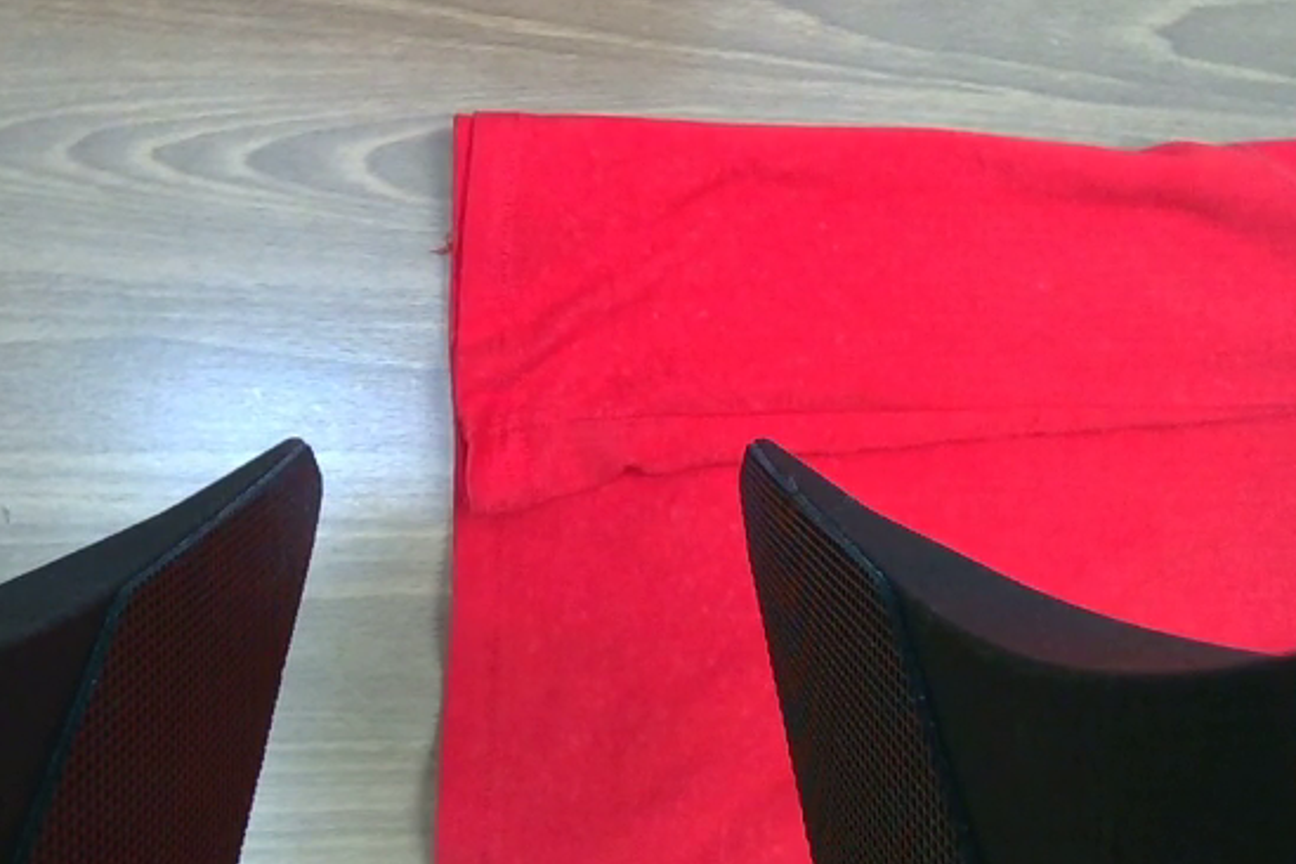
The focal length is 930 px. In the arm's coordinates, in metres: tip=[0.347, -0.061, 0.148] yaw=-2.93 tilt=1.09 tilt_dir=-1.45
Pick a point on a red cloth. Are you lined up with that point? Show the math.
Red cloth: at (1037, 345)
Where the gripper would land if it went straight down: (467, 496)
Offset right in the picture ≈ 0.193 m
Offset up in the picture ≈ 0.052 m
Picture right, in the arm's axes = (cos(yaw), sin(yaw)) = (cos(-2.93), sin(-2.93)) = (-0.978, -0.210)
Picture up, in the arm's axes = (-sin(yaw), cos(yaw)) = (0.210, -0.978)
Move = offset right * picture right + offset up * picture up = 0.193 * (-0.978, -0.210) + 0.052 * (0.210, -0.978) = (-0.178, -0.091) m
Target = tip + move = (0.347, -0.061) + (-0.178, -0.091) = (0.169, -0.152) m
Length of the move = sqrt((-0.178)^2 + (-0.091)^2) = 0.200 m
Lined up (within 0.02 m)? 0.200 >= 0.02, so no
